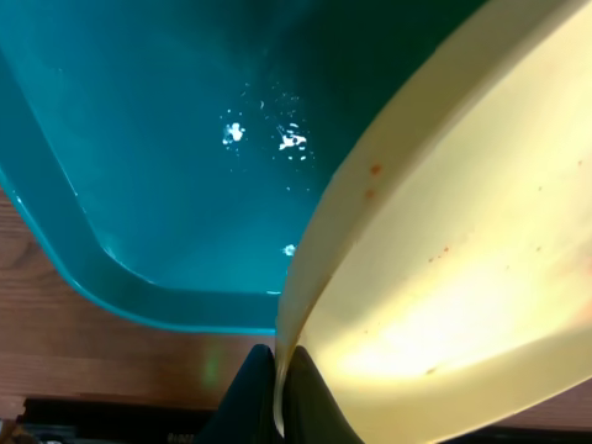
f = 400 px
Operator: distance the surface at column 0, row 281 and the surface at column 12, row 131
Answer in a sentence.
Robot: The segment joining the surface at column 0, row 281 and the surface at column 12, row 131 has a length of 118 mm.
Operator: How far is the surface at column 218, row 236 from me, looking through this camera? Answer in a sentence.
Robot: The estimated depth of the surface at column 218, row 236 from the camera is 170 mm.
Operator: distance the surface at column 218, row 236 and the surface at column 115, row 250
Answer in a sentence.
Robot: In the real scene, the surface at column 218, row 236 and the surface at column 115, row 250 are separated by 50 mm, point to point.
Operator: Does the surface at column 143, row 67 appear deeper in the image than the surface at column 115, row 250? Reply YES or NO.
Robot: NO
